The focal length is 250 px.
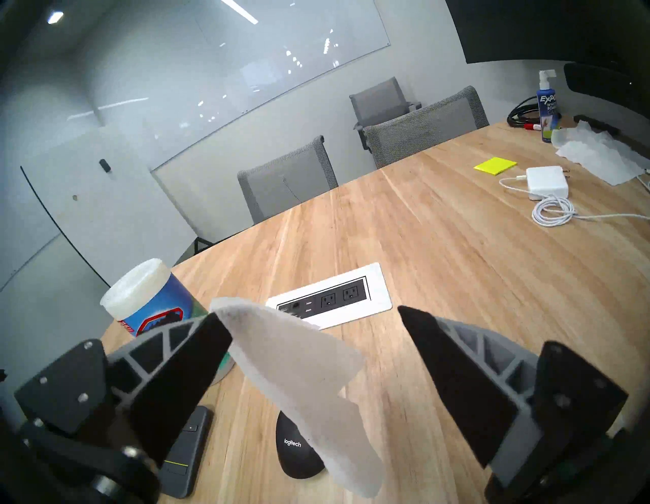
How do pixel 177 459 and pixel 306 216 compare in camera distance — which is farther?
pixel 306 216

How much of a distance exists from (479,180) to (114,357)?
2.234ft

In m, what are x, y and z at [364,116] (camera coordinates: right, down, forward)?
(0.397, -1.184, 2.191)

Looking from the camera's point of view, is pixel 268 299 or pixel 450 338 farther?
pixel 268 299

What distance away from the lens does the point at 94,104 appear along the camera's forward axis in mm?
2103

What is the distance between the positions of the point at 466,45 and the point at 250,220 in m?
2.541

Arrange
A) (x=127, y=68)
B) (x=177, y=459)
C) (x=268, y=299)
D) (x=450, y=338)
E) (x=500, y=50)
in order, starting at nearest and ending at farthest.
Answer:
1. (x=450, y=338)
2. (x=177, y=459)
3. (x=268, y=299)
4. (x=500, y=50)
5. (x=127, y=68)

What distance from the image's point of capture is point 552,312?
0.251 metres

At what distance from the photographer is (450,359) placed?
0.073 metres

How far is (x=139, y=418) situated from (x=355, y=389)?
0.292 m

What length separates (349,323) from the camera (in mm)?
383

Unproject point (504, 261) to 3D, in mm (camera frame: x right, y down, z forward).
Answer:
(277, 24, 344)

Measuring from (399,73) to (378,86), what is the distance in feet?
0.926

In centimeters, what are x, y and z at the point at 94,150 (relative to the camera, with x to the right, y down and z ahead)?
(-199.2, -83.6, 179.1)

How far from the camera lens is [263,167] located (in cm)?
107.3

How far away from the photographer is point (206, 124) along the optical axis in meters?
2.322

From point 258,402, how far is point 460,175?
65.8cm

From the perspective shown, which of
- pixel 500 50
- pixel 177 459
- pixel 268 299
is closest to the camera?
pixel 177 459

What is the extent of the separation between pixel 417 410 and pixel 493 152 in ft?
2.261

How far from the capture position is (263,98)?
223.1cm

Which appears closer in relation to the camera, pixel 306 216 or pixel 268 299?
pixel 268 299

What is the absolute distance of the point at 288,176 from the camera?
1056 mm

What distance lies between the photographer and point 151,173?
253.4 cm
